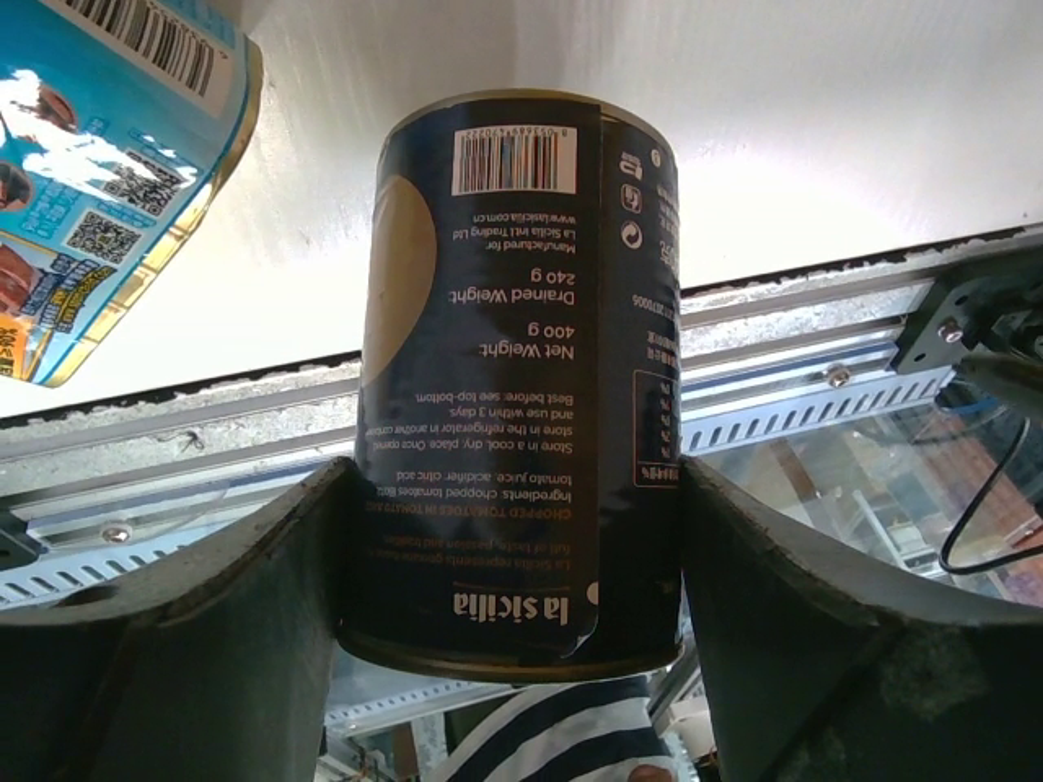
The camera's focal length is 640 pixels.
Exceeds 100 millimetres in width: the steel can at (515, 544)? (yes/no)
no
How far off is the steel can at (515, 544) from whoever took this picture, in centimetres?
10.4 centimetres
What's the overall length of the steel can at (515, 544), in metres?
0.105 metres
